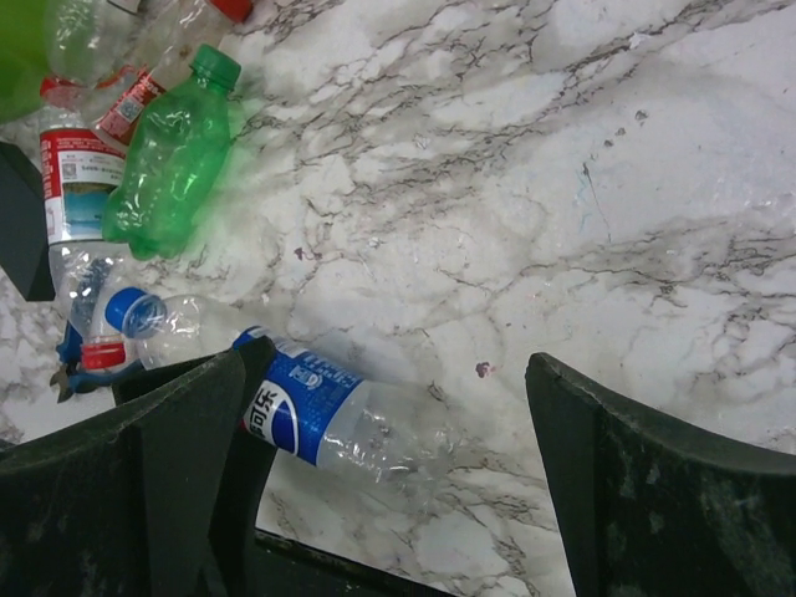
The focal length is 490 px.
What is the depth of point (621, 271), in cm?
24.5
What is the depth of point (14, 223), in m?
0.487
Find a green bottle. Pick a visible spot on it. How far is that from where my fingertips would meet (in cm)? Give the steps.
Where the fingertips would meet: at (382, 366), depth ≈ 14.9 cm
Green bottle: at (180, 143), depth ≈ 32.9 cm
Ahead = object depth - fingertip depth = 32.9 - 14.9 = 18.0 cm
Right of the fingertips ≈ -14.4 cm
Down from the fingertips ≈ -12.7 cm
Distance = √(ahead² + right² + down²) = √(18.0² + (-14.4)² + (-12.7)²) = 26.3 cm
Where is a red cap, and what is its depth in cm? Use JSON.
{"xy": [101, 355], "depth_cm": 39.9}
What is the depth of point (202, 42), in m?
0.347
